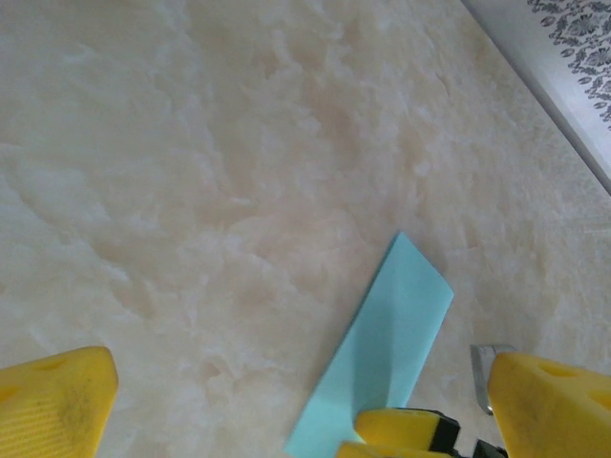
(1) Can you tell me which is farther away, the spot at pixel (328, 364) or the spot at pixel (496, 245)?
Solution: spot at pixel (496, 245)
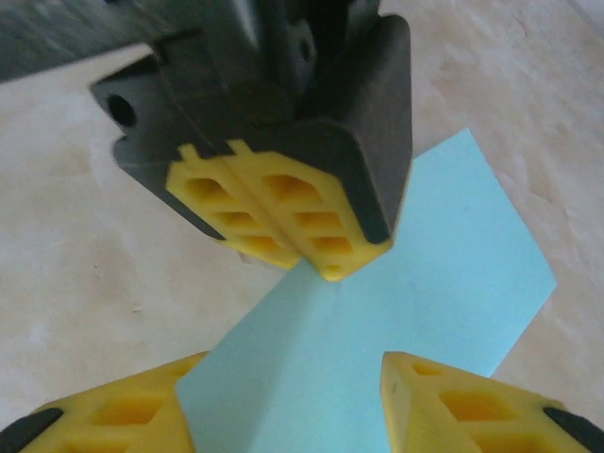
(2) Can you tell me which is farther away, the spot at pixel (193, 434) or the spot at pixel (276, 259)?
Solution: spot at pixel (276, 259)
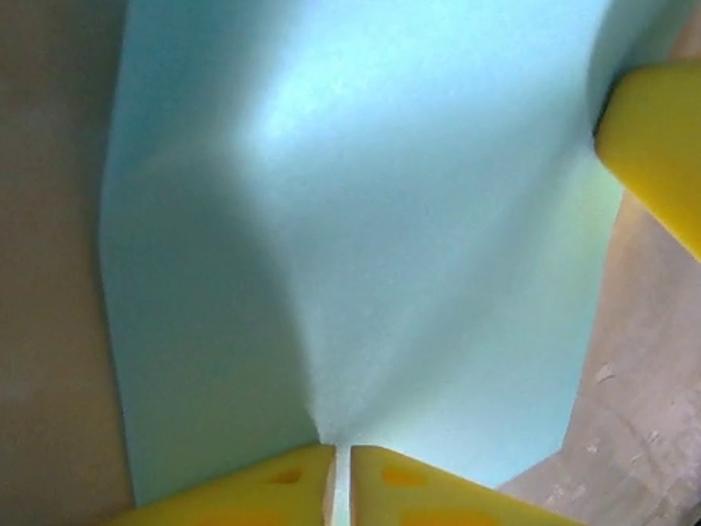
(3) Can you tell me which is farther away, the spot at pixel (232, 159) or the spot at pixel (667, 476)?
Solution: spot at pixel (667, 476)
